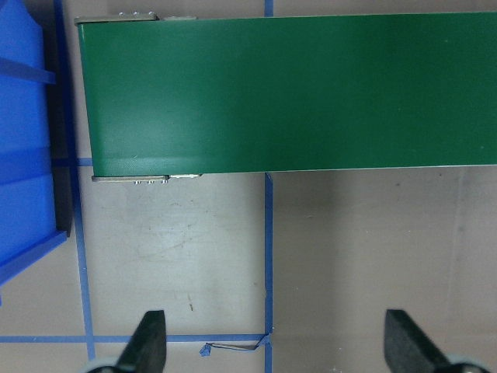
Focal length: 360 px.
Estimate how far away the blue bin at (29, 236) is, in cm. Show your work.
Real size ≈ 26.0 cm
Edges: (33, 19), (33, 263)
Size in the image = 263 − 19 = 244 px
Distance = focal length × real size / size in the image = 360 × 26.0 / 244 = 38.4 cm
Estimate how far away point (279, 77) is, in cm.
35.9
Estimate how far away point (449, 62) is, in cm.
35.8
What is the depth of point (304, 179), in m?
0.447
